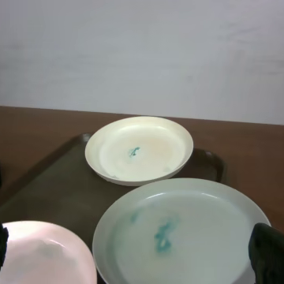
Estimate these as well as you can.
Who is nearer to the camera, the mint plate @ (182, 230) or the point at (171, 68)? Reply in plain English.

It looks like the mint plate @ (182, 230) is nearer.

Say the depth of the point at (248, 104). Reply in plain English.

Its depth is about 0.570 m.

Say the depth of the point at (42, 272). Reply in plain English.

Roughly 0.269 m.

